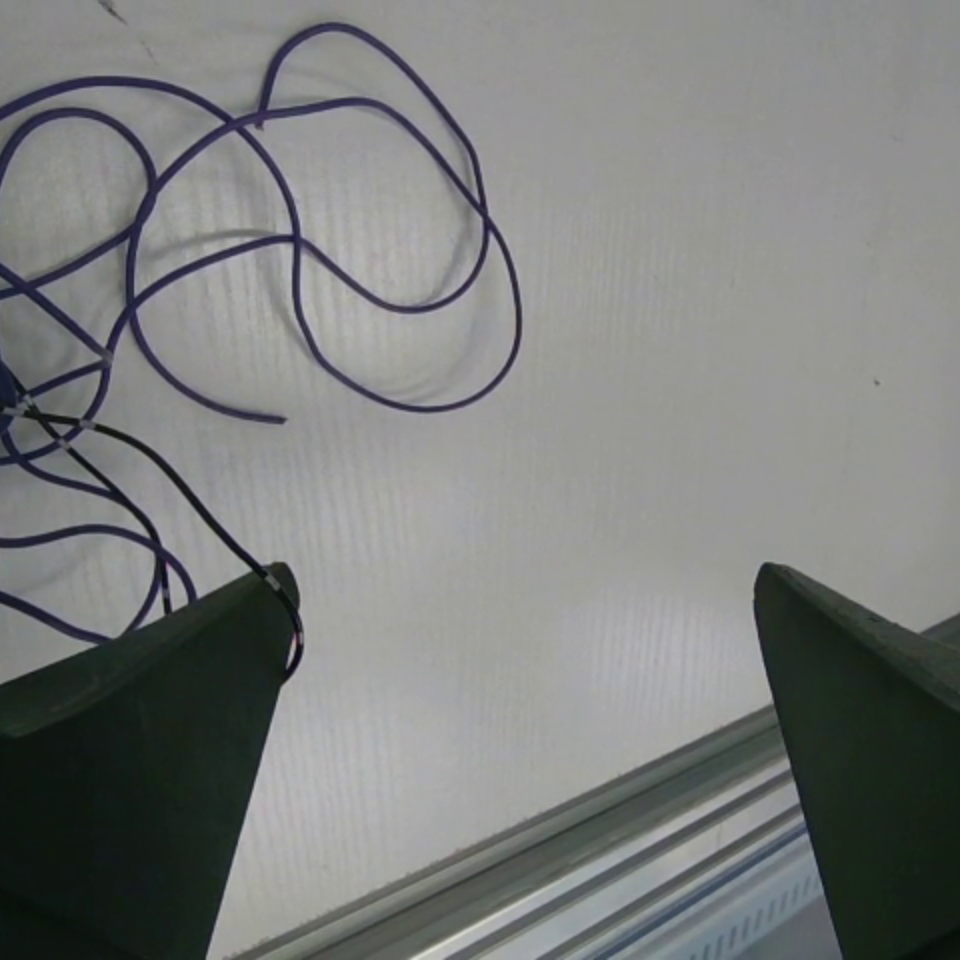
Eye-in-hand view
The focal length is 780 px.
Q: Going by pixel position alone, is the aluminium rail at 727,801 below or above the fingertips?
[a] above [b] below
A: [b] below
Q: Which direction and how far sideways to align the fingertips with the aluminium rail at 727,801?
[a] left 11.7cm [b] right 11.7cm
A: [b] right 11.7cm
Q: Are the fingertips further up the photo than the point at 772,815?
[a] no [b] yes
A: [b] yes
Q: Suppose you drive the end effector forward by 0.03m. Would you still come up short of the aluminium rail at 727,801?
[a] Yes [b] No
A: [a] Yes
